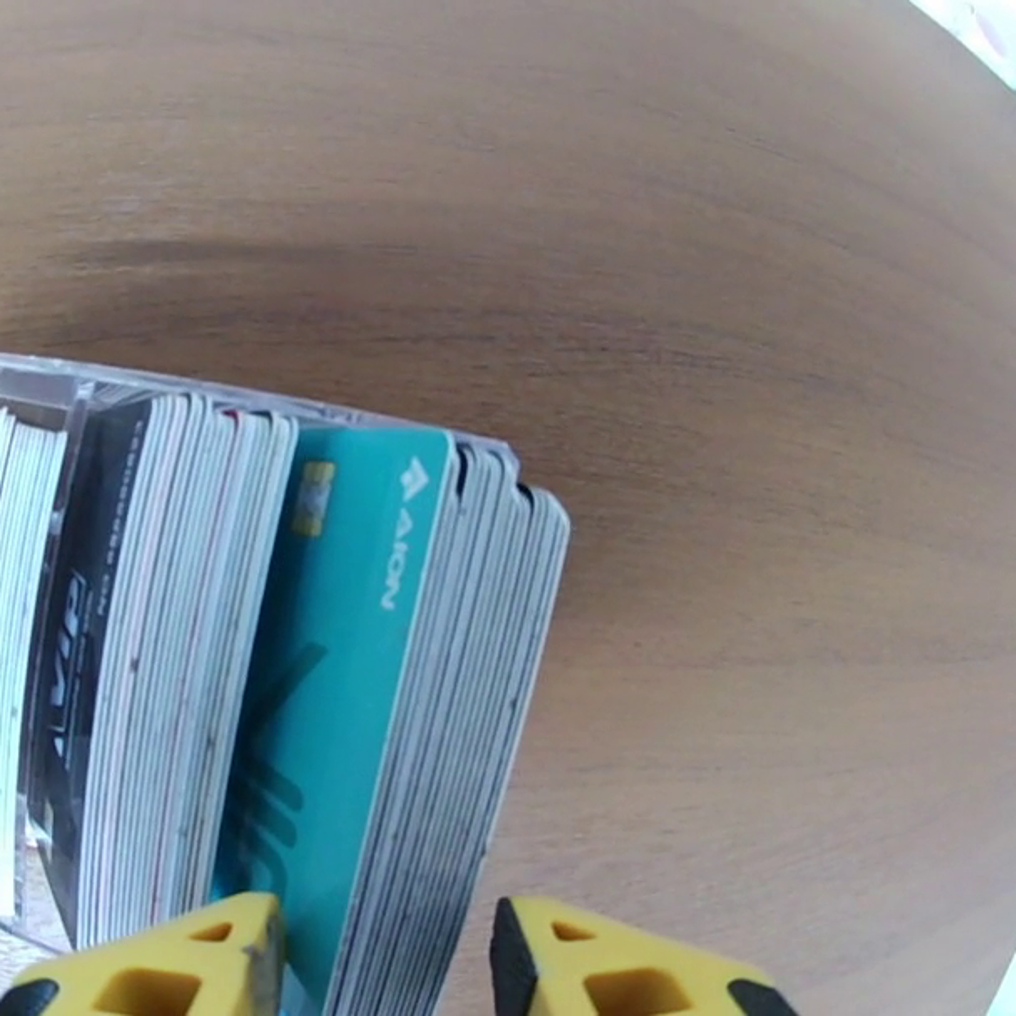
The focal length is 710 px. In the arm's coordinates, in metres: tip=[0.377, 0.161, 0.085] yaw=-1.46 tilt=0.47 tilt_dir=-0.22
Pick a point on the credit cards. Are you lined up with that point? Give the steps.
Credit cards: pixel (261, 635)
Spot straight below the gripper: (433, 901)
Error right in the image ≈ -0.022 m
Error up in the image ≈ 0.036 m
Image right, in the arm's axes = (cos(yaw), sin(yaw)) = (cos(-1.46), sin(-1.46)) = (0.111, -0.994)
Image up, in the arm's axes = (-sin(yaw), cos(yaw)) = (0.994, 0.111)
Move = error right × image right + error up × image up = -0.022 × (0.111, -0.994) + 0.036 × (0.994, 0.111) = (0.033, 0.026) m
Goal = tip + move = (0.377, 0.161) + (0.033, 0.026) = (0.410, 0.187) m
Length of the move = √(0.033² + 0.026²) = 0.042 m
Lined up (within 0.02 m)? 0.042 ≥ 0.02, so no
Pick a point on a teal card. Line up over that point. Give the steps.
Teal card: pixel (345, 670)
Spot straight below the gripper: (433, 901)
Error right in the image ≈ -0.010 m
Error up in the image ≈ 0.033 m
Image right, in the arm's axes = (cos(yaw), sin(yaw)) = (cos(-1.46), sin(-1.46)) = (0.111, -0.994)
Image up, in the arm's axes = (-sin(yaw), cos(yaw)) = (0.994, 0.111)
Move = error right × image right + error up × image up = -0.010 × (0.111, -0.994) + 0.033 × (0.994, 0.111) = (0.032, 0.014) m
Goal = tip + move = (0.377, 0.161) + (0.032, 0.014) = (0.409, 0.175) m
Length of the move = √(0.032² + 0.014²) = 0.035 m
Lined up to begin with (within 0.02 m)? 0.035 ≥ 0.02, so no
